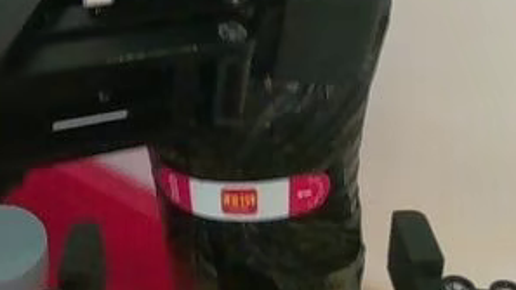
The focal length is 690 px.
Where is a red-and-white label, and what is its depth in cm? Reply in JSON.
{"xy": [277, 198], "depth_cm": 13.0}
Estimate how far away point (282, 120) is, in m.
0.120
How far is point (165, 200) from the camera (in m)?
0.140
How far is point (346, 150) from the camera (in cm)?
13.2
